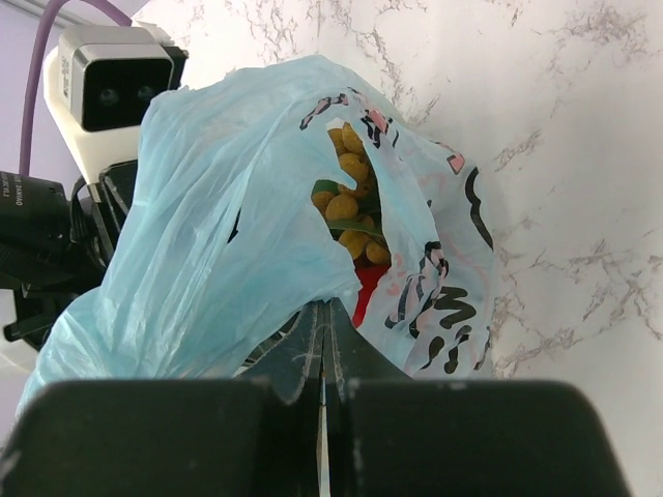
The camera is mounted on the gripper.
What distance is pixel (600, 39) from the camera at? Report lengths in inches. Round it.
around 11 inches
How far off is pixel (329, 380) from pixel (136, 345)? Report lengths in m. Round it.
around 0.06 metres
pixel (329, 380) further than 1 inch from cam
yes
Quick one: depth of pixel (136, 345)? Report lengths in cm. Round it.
around 11 centimetres
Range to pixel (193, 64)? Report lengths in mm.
around 615 millimetres
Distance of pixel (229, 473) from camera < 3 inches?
yes
